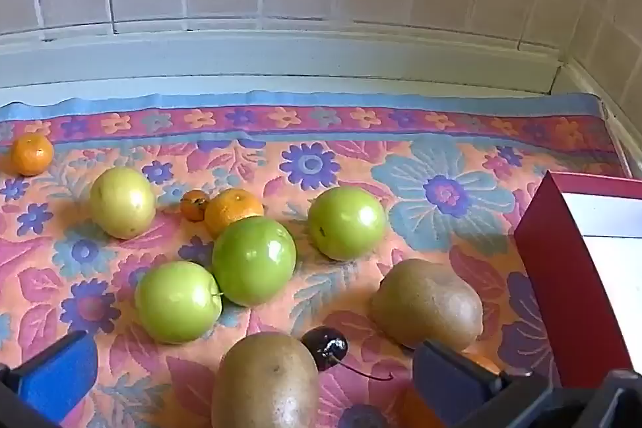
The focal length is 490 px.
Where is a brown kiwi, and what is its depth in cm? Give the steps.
Position in the image: (421, 301)
Edges: (406, 347), (453, 272)
Apparent size = √((453 − 406)² + (347 − 272)²) = 89 px
True size ≈ 5.1 cm
Distance = focal length × true size ÷ apparent size = 490 × 5.1 ÷ 89 = 28.1 cm
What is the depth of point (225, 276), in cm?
28.6
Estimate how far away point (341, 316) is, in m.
0.301
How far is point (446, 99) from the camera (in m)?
0.477
